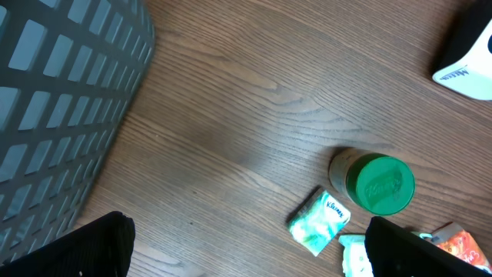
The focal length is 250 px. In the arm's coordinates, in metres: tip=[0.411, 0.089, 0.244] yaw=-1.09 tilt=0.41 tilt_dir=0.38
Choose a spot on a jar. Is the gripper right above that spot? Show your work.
Jar: pixel (371, 177)
Going straight down, the gripper lands at: (238, 155)
Offset right in the image ≈ 0.142 m
Offset up in the image ≈ -0.013 m
Image right, in the arm's axes = (cos(yaw), sin(yaw)) = (cos(-1.09), sin(-1.09)) = (0.462, -0.887)
Image up, in the arm's axes = (-sin(yaw), cos(yaw)) = (0.887, 0.462)
Move = offset right × image right + offset up × image up = 0.142 × (0.462, -0.887) + (-0.013) × (0.887, 0.462) = (0.054, -0.132) m
New position = tip + move = (0.411, 0.089) + (0.054, -0.132) = (0.465, -0.043) m
Length of the move = √(0.054² + (-0.132)²) = 0.143 m
Lined up (within 0.02 m)? 0.143 ≥ 0.02, so no
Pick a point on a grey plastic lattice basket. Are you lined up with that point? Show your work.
Grey plastic lattice basket: pixel (78, 42)
Going straight down, the gripper lands at: (238, 155)
Offset right in the image ≈ -0.107 m
Offset up in the image ≈ 0.093 m
Image right, in the arm's axes = (cos(yaw), sin(yaw)) = (cos(-1.09), sin(-1.09)) = (0.462, -0.887)
Image up, in the arm's axes = (-sin(yaw), cos(yaw)) = (0.887, 0.462)
Move = offset right × image right + offset up × image up = -0.107 × (0.462, -0.887) + 0.093 × (0.887, 0.462) = (0.033, 0.138) m
New position = tip + move = (0.411, 0.089) + (0.033, 0.138) = (0.444, 0.227) m
Length of the move = √(0.033² + 0.138²) = 0.142 m
Lined up (within 0.02 m)? 0.142 ≥ 0.02, so no
